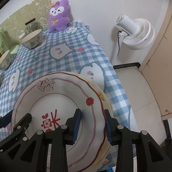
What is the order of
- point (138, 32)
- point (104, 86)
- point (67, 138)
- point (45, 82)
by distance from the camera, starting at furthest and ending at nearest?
1. point (138, 32)
2. point (104, 86)
3. point (45, 82)
4. point (67, 138)

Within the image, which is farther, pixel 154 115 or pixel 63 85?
pixel 154 115

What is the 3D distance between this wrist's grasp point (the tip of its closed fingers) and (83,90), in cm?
4.0

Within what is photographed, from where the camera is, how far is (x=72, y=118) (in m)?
0.093

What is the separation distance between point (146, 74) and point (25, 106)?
133.4 centimetres

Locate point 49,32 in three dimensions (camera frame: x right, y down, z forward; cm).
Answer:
(-23.7, -33.9, 39.5)

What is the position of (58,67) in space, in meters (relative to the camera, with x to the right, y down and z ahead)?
(-0.084, -0.055, 0.231)

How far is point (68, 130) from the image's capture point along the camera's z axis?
0.074m

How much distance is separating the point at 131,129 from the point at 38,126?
0.630ft

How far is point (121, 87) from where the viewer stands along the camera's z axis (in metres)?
0.189

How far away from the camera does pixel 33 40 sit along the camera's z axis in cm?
26.5

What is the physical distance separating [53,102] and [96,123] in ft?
0.288

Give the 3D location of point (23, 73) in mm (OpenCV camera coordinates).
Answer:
(-239, -52, 242)

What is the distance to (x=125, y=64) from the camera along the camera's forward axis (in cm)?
105.1

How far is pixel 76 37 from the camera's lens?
317 millimetres

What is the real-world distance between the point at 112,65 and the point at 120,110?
65.1cm

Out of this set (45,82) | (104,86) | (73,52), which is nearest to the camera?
(45,82)

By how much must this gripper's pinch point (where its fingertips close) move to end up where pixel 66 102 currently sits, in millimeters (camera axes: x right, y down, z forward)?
(-44, -16, 13)

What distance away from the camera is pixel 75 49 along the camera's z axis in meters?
0.271

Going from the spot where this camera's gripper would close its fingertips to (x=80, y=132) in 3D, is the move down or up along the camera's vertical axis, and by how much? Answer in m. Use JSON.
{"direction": "down", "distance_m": 0.028}

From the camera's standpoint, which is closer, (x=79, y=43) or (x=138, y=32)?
(x=79, y=43)

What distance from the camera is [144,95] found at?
35.53 inches

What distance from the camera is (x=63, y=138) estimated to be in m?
0.063

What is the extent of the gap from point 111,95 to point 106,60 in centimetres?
11.3

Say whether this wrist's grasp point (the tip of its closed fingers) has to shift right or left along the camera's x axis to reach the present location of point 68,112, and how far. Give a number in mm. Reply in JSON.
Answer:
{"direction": "left", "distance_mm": 40}

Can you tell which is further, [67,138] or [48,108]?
[48,108]

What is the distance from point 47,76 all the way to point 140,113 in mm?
1047
